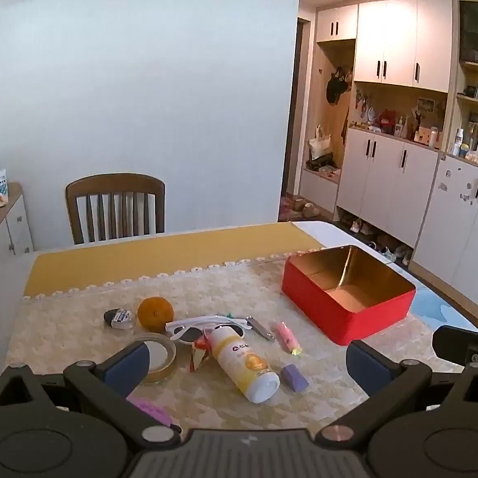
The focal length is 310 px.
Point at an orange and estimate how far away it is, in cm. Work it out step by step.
Pixel: (154, 312)
Opposite edges: (141, 302), (167, 323)
Apparent size = √((167 − 141)² + (323 − 302)²) = 33 px
Physical size ≈ 4.8 cm
Depth = focal length × physical size ÷ apparent size = 310 × 4.8 ÷ 33 = 45.1 cm
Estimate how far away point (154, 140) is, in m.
1.20
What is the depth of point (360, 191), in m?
2.58
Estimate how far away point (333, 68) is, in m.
2.73
